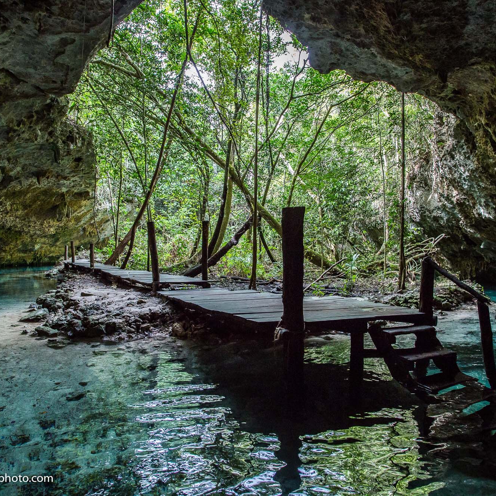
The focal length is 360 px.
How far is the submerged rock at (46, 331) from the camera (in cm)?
556.6
